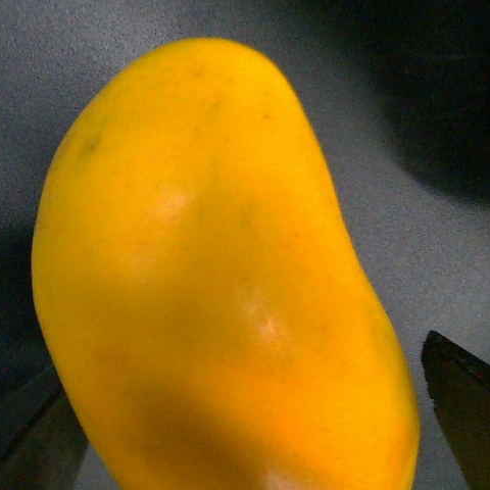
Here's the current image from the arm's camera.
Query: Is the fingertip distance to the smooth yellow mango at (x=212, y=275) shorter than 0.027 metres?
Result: No
